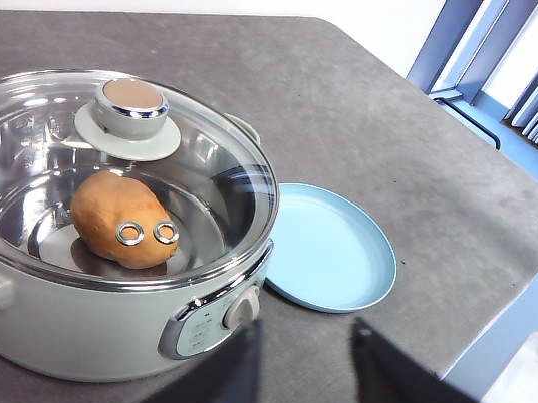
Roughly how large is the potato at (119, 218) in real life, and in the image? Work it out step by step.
Actual size: about 8.9 cm
Edge pixels: (88, 177), (155, 265)
Size in pixels = sqrt((155 - 88)^2 + (265 - 177)^2) = 111 px
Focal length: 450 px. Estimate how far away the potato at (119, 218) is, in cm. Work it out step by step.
Distance from the camera = focal length * actual size / size in pixels = 450 * 8.9 / 111 = 36.1 cm
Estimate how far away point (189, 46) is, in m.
0.805
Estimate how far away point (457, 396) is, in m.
0.087
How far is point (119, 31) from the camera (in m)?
0.755
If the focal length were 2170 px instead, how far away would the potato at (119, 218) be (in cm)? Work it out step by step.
Distance from the camera = focal length * actual size / size in pixels = 2170 * 8.9 / 111 = 174.0 cm
